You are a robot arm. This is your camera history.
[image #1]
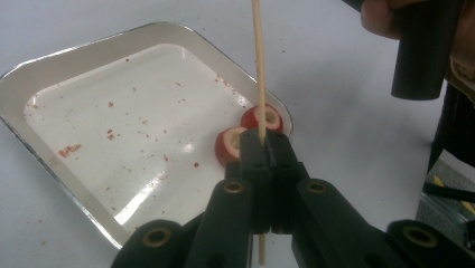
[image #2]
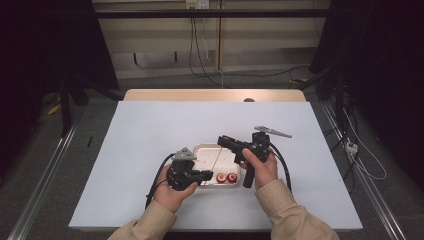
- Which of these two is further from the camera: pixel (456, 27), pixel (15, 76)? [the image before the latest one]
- Pixel (15, 76).
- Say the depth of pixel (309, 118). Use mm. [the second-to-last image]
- 229 mm.
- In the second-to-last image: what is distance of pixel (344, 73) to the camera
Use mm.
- 292 mm.
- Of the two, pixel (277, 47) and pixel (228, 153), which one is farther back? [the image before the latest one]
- Pixel (277, 47).
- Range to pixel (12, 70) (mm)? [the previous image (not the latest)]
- 143 mm.
